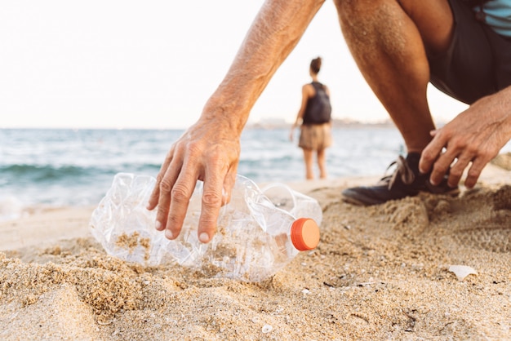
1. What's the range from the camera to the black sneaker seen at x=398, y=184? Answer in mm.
It's roughly 1295 mm from the lens.
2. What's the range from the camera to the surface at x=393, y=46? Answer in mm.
It's roughly 1155 mm from the lens.
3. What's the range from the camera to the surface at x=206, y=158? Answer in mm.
It's roughly 852 mm from the lens.
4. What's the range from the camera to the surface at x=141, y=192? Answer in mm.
It's roughly 1196 mm from the lens.
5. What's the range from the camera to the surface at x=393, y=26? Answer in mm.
It's roughly 1135 mm from the lens.
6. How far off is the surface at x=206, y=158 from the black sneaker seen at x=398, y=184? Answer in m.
Best guess: 0.611 m.
